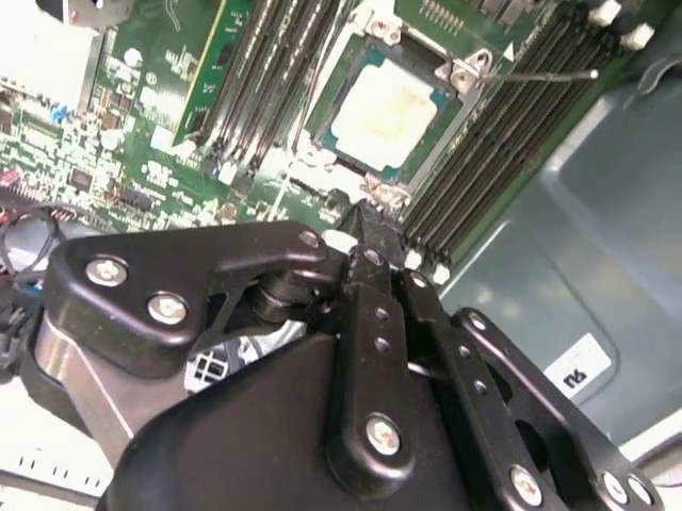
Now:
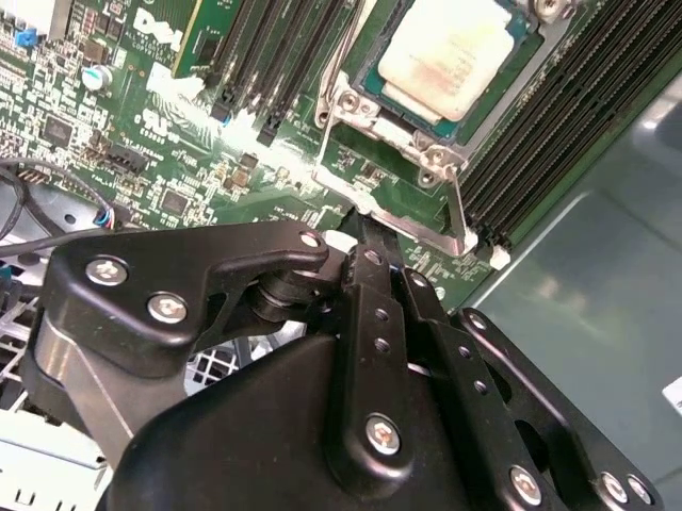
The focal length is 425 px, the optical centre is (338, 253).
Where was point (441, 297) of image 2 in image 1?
hidden
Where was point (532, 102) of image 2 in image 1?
[459, 150]
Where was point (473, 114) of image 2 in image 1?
[412, 160]
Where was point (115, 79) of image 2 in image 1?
[126, 139]
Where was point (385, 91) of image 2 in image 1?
[338, 145]
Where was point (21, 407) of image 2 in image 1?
hidden
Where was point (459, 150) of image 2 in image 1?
[403, 188]
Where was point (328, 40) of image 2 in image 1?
[292, 108]
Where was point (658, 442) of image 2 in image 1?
hidden
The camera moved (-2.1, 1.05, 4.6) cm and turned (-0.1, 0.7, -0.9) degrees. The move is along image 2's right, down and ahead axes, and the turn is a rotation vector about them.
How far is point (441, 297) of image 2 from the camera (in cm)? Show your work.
Match in image 1: hidden, so can't triangulate
Depth ≈ 23.8 cm
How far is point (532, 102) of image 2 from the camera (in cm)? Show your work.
Match in image 1: (459, 150)
Lens distortion: small
Without the rotation = (459, 150) rotated by (0.1, -0.7, 0.9) degrees = (455, 151)
Parallax in x = 455 - 532 = -77 px
Pixels from centre = 455 - 338 = 117 px
Depth = (focal length · move right - pixels from centre · move ahead) / parallax = (425 · (-2.1) - 117 · 4.6) / (-77) = (-892.5 - 538.2) / (-77) = -1430.7 / (-77) = 18.6 cm
